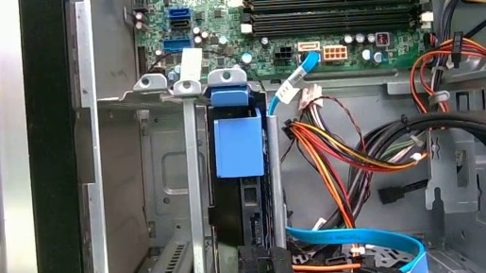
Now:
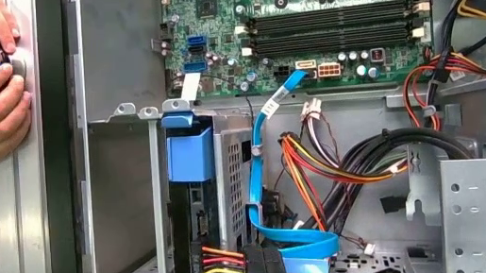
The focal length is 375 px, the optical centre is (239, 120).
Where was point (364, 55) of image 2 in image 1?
[371, 38]
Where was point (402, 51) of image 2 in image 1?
[404, 37]
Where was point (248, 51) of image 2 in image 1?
[248, 28]
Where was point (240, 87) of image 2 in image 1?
hidden
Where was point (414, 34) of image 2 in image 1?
[423, 18]
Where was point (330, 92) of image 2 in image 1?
[327, 78]
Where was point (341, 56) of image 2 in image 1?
[347, 38]
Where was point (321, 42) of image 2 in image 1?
[324, 22]
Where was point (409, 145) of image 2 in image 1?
[429, 131]
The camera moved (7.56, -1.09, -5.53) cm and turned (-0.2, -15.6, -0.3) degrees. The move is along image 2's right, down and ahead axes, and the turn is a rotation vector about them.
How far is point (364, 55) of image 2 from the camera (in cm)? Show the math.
Same point in image 1: (371, 38)
Lens distortion: small
Without the rotation = (371, 38) rotated by (0.2, 15.6, 0.3) degrees = (502, 25)
Parallax in x = 502 − 364 = 138 px
Pixels from centre = 502 − 239 = 263 px
Depth = (focal length × move right − pixels from centre × move ahead) / parallax = (375 × 7.56 − 263 × (-5.53)) / 138 = (2835 − (-1454.39)) / 138 = 4289.39 / 138 = 31.1 cm
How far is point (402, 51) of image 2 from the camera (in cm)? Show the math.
Same point in image 1: (404, 37)
Lens distortion: small
Without the rotation = (404, 37) rotated by (0.2, 15.6, 0.3) degrees = (547, 22)
Parallax in x = 547 − 402 = 145 px
Pixels from centre = 547 − 239 = 308 px
Depth = (focal length × move right − pixels from centre × move ahead) / parallax = (375 × 7.56 − 308 × (-5.53)) / 145 = (2835 − (-1703.24)) / 145 = 4538.24 / 145 = 31.3 cm
